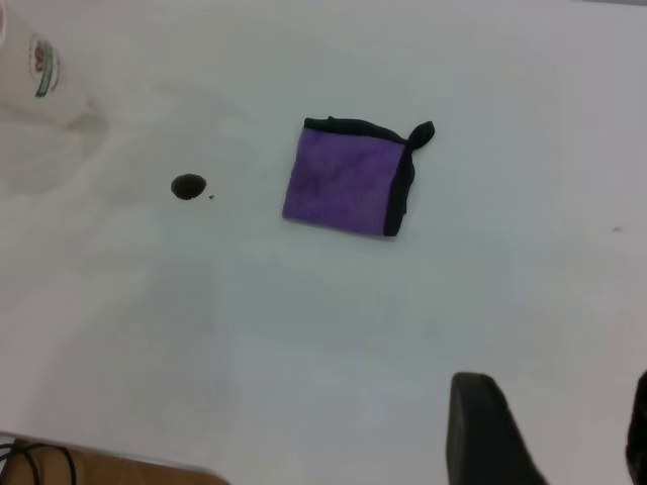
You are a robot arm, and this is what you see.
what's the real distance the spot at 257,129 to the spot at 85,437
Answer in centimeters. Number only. 33.1
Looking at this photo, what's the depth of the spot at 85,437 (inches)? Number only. 18.7
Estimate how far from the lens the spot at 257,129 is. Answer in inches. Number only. 24.9
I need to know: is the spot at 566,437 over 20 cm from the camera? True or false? True.
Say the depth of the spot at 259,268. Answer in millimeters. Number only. 546
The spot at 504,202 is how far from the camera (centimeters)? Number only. 57.0
